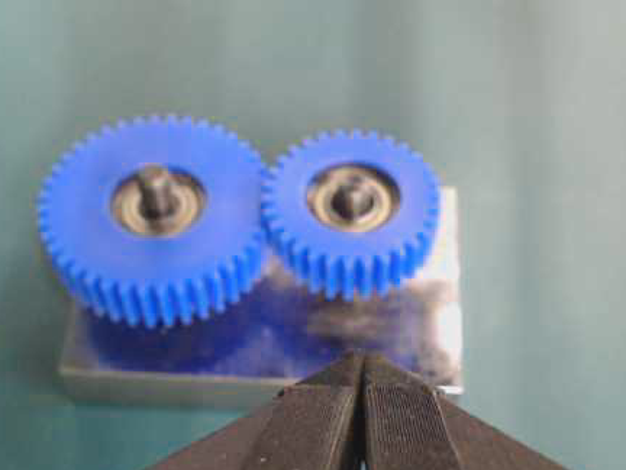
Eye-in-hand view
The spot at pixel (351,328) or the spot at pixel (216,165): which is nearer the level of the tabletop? The spot at pixel (351,328).
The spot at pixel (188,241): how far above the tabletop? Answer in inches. 2.4 in.
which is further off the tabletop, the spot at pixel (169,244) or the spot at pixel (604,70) The spot at pixel (169,244).
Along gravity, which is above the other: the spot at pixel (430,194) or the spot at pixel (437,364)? The spot at pixel (430,194).
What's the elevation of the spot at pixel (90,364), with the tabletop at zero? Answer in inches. 0.7 in.
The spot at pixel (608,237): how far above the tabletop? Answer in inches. 0.0 in.
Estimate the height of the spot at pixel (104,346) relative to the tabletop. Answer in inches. 0.7 in.
